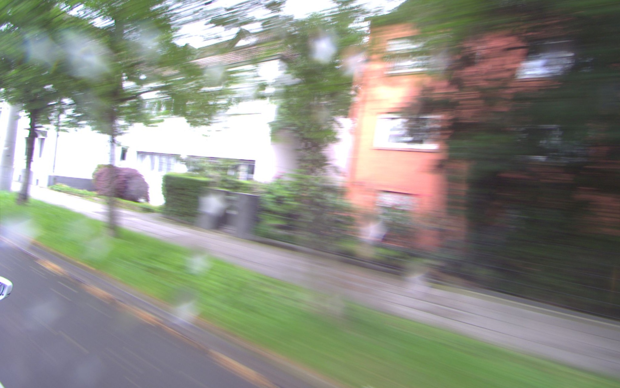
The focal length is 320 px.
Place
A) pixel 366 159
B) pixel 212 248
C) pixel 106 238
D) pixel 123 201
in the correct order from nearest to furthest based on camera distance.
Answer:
pixel 106 238, pixel 212 248, pixel 366 159, pixel 123 201

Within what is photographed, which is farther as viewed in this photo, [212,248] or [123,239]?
[212,248]

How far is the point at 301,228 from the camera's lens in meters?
8.74

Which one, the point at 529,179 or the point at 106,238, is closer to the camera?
the point at 529,179

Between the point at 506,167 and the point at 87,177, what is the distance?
26.3 m

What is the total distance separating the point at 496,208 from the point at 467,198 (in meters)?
0.60

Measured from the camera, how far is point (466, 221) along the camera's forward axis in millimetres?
6876

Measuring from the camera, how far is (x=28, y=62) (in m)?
7.20

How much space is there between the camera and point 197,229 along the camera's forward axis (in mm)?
10915

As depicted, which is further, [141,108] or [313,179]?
[141,108]

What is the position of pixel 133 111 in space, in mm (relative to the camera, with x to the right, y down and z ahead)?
(-4543, -2241, 8131)

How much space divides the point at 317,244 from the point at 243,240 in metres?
6.32

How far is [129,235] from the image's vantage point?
7.47 m

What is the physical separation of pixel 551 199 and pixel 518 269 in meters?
1.52

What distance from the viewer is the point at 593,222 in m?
5.37

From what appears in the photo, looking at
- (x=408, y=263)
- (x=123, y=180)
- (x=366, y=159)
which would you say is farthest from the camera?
(x=123, y=180)

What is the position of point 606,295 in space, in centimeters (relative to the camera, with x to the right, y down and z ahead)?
(514, 156, 556)

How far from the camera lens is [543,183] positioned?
21.2 feet

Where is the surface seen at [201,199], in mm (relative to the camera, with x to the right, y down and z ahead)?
(-3827, -92, 11063)

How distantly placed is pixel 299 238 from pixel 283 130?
8.49m

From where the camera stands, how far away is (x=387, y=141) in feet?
42.1

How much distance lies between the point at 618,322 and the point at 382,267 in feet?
13.9

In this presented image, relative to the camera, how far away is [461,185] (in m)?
6.95
